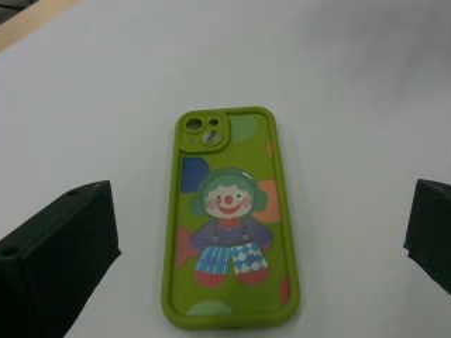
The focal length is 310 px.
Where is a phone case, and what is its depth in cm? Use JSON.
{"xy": [229, 280], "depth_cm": 16.8}
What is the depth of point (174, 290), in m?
0.168
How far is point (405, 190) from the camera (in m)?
0.202
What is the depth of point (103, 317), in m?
0.171
